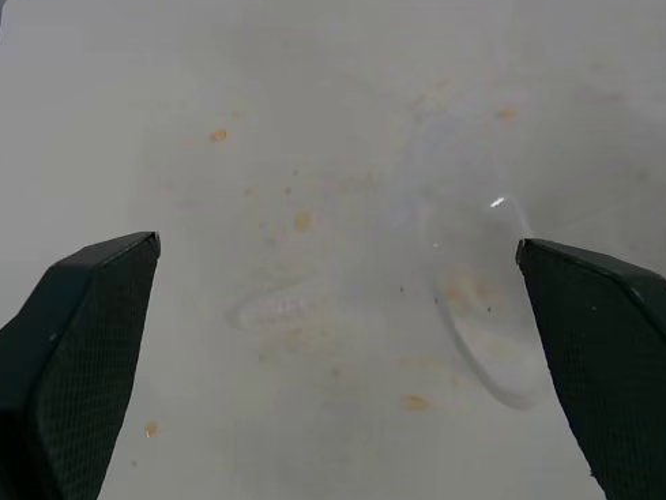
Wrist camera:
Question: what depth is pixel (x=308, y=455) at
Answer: 15.5 cm

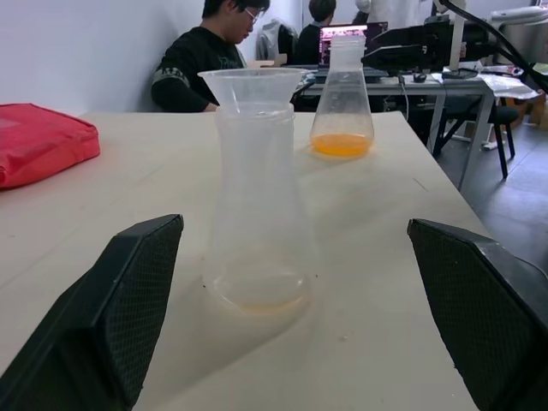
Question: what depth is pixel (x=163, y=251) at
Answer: 8.5 cm

